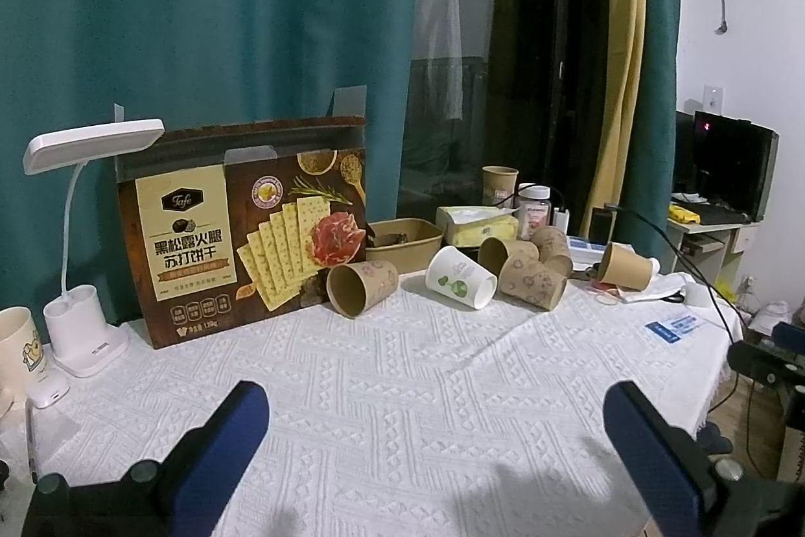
Q: How far is it from the brown cup near (361,288) over to the table near (413,410) in cm? Leave out the unit.
A: 22
Q: How far is it from the brown tray near (406,250) over to the white cup near (462,279) in cm? Leave out the unit.
A: 13
Q: How far is it from the cracker box near (245,222) over to the tissue pack near (478,224) in cm? Leave out the unit.
A: 38
Q: narrower than 4 cm, the white cup near (462,279)? Reply YES or NO.
A: NO
